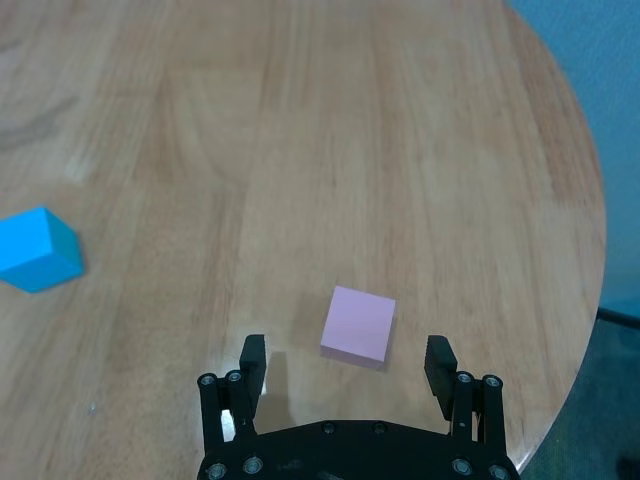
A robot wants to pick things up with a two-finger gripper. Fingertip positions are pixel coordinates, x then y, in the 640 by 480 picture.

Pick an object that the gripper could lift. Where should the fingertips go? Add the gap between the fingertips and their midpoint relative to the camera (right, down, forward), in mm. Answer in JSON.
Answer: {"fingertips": [[305, 320], [404, 346]], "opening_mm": 52, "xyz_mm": [18, 47, 205]}

